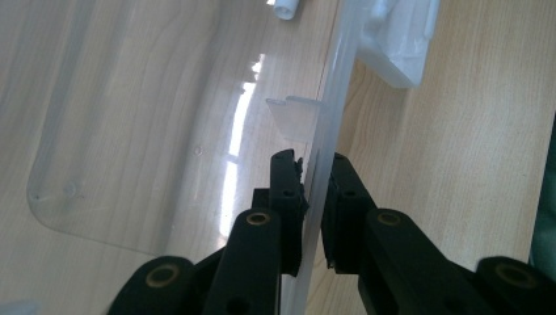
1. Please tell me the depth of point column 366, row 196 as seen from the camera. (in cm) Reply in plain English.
From the lens, point column 366, row 196 is about 7.8 centimetres away.
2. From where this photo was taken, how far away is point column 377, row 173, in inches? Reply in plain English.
The estimated depth of point column 377, row 173 from the camera is 7.1 inches.
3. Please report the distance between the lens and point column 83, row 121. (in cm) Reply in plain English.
From the viewpoint of this photo, point column 83, row 121 is 19.0 centimetres away.
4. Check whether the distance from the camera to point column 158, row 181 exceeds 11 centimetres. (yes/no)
Yes.
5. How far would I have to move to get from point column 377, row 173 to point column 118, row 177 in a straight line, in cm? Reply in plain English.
As the crow flies, point column 377, row 173 to point column 118, row 177 is 16.8 centimetres.
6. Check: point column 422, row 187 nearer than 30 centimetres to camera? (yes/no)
Yes.
